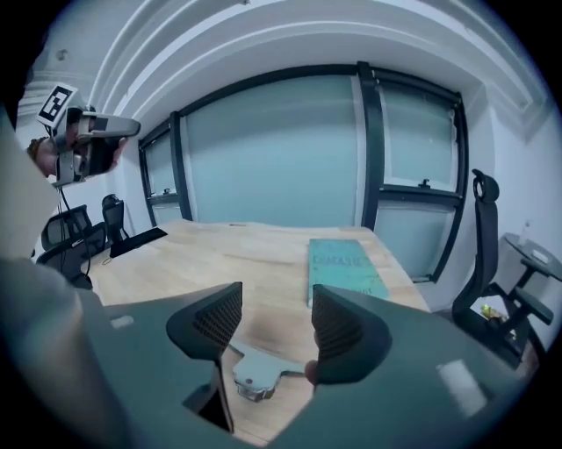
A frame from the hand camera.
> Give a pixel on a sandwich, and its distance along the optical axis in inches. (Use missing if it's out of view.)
missing
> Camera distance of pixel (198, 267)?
Depth: 14.3 in.
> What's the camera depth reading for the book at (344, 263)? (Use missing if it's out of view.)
Estimated at 12.1 in.
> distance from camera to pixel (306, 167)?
Around 33.8 in.
